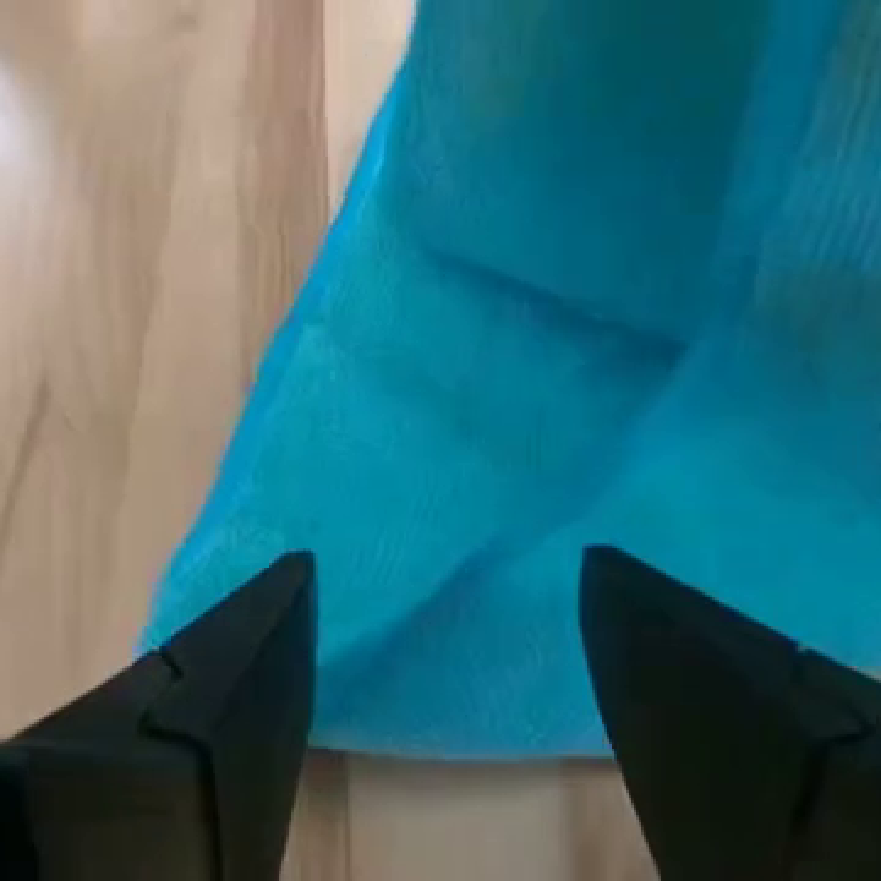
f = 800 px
On which side, left or right, of the fingers is the blue towel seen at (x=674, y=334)? Tell me briefly.
Measured against the claw, the blue towel lies right.

What advance is still needed to bring the fingertips level with the blue towel? Use a full sentence.
Looking down the gripper's axis, the fingertips are behind the blue towel by 6.5 cm.

In the wrist camera's image, what's the vertical gap between the blue towel and the gripper's pointing direction? Use a full sentence.
To line the gripper up with the blue towel in its own frame, it must move 2.0 cm up.

